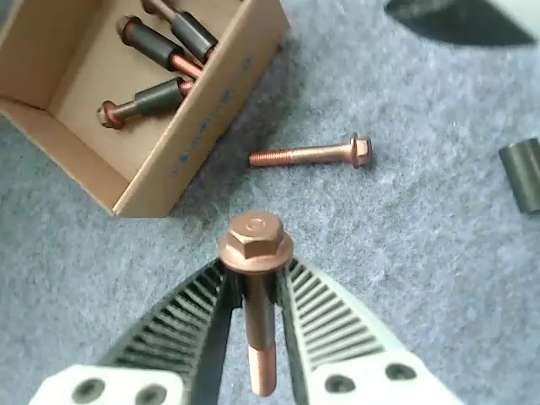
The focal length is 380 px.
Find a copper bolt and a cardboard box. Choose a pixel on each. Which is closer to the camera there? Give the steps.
Copper bolt: at (357, 152), depth ≈ 21.1 cm
Cardboard box: at (66, 62), depth ≈ 29.3 cm
Compare the depths: 21.1 < 29.3
Closer to the camera: copper bolt
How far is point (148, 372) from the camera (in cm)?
7.2
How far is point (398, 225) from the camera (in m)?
0.215
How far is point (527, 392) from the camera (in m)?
0.190
